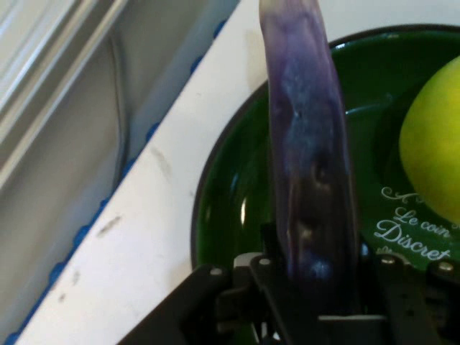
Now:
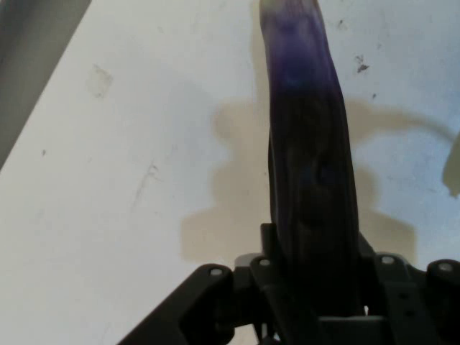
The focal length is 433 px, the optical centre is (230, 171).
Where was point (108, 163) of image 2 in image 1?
out of view
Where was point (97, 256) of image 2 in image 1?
out of view
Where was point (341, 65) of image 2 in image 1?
out of view
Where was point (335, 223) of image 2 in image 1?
moved
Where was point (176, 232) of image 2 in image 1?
out of view
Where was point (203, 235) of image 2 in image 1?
out of view
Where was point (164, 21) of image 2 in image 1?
out of view
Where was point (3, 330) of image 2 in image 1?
out of view
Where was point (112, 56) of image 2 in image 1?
out of view
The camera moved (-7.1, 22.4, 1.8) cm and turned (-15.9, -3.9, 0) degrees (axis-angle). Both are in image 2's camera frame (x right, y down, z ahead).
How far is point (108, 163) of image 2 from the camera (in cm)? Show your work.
Same point in image 1: out of view, so can't triangulate
Estimated depth ≈ 31.5 cm
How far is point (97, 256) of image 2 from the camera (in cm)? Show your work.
Same point in image 1: out of view, so can't triangulate
Estimated depth ≈ 32.1 cm
